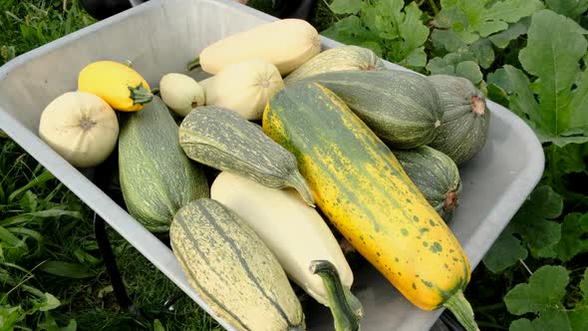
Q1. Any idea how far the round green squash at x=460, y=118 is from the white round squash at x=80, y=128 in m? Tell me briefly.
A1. Just about 0.62 m.

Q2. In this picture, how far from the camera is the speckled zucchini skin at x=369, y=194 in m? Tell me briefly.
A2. The camera is 1.23 m from the speckled zucchini skin at x=369, y=194.

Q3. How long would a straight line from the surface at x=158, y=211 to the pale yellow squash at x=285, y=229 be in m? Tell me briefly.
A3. ~0.22 m

